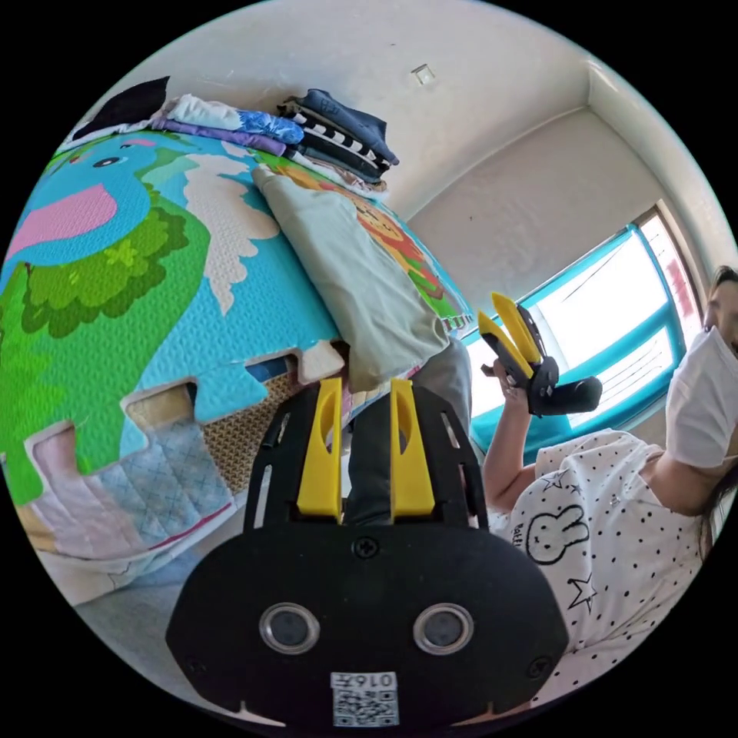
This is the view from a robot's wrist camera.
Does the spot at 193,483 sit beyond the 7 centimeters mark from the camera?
yes
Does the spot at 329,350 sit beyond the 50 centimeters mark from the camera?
no
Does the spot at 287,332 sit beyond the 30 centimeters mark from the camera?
no
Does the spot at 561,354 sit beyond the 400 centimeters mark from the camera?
no
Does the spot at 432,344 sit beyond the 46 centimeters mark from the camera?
no
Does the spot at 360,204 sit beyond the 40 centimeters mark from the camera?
yes
